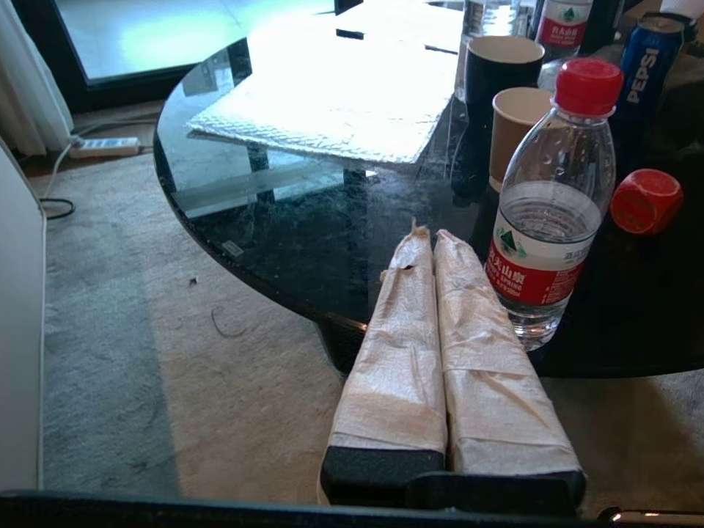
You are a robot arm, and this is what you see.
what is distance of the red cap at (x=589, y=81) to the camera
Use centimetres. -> It's 23.4 centimetres away.
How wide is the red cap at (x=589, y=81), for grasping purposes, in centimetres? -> It's about 3.2 centimetres across.
